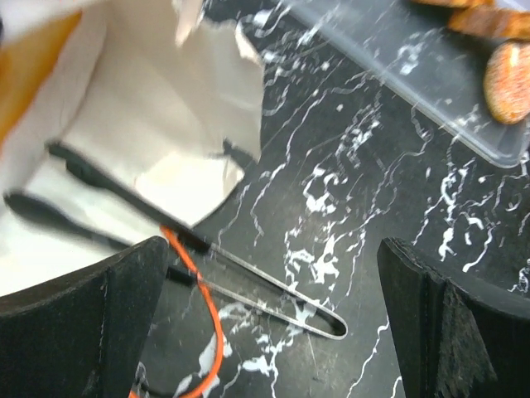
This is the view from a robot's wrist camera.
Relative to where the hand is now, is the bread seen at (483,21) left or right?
Right.
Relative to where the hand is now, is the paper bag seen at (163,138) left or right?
Left.
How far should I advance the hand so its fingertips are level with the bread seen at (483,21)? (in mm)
292mm.
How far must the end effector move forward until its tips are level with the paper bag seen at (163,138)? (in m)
0.140m.
